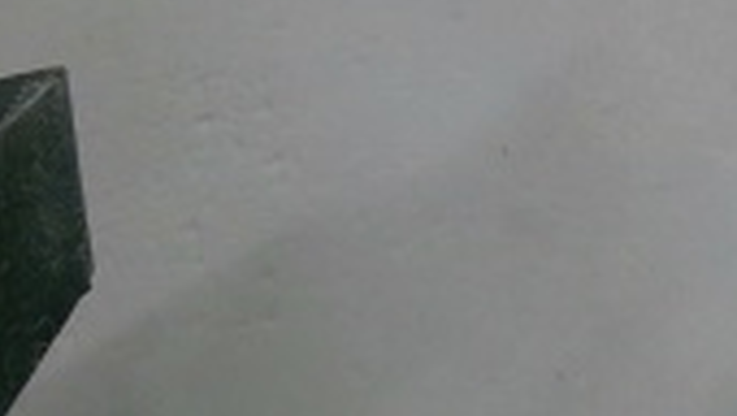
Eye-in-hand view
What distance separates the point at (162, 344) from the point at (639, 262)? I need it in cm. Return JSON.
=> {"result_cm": 7.3}
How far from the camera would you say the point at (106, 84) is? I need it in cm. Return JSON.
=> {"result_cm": 14.6}
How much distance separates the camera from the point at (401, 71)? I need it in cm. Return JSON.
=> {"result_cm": 15.4}
